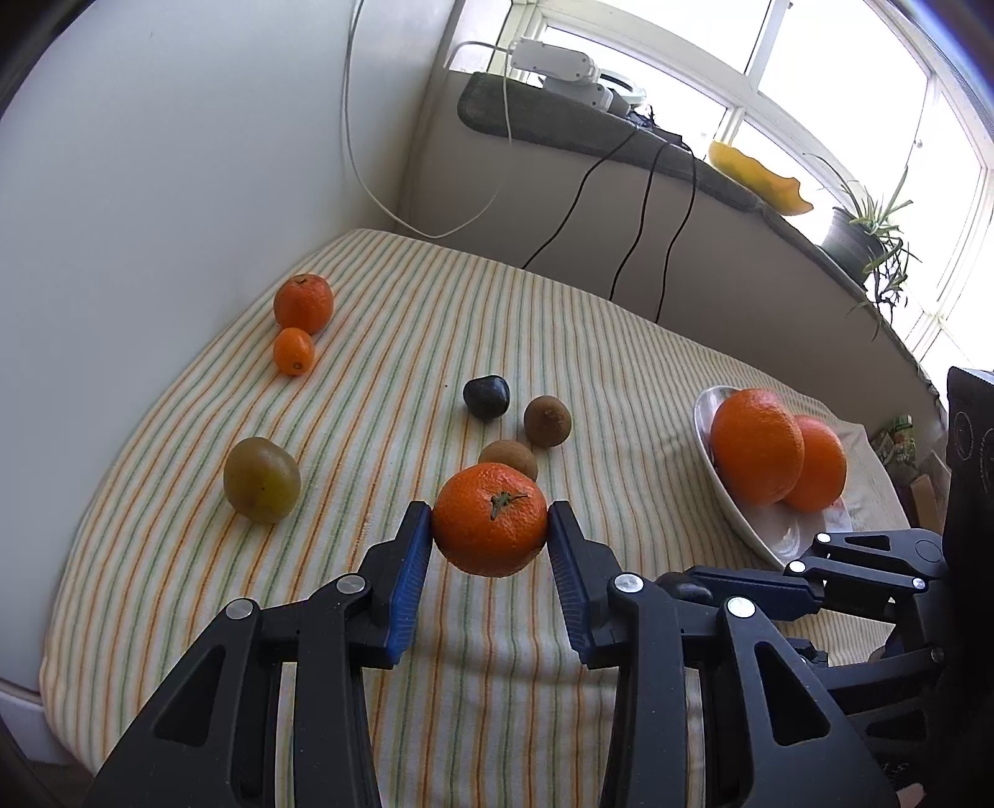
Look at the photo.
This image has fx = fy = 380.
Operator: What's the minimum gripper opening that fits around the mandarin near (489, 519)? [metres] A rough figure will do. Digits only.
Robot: 0.03
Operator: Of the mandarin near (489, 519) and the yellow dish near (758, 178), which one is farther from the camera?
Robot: yellow dish
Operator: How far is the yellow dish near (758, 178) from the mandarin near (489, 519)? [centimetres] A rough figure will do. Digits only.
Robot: 59
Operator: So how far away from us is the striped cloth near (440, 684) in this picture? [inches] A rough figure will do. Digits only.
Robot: 4
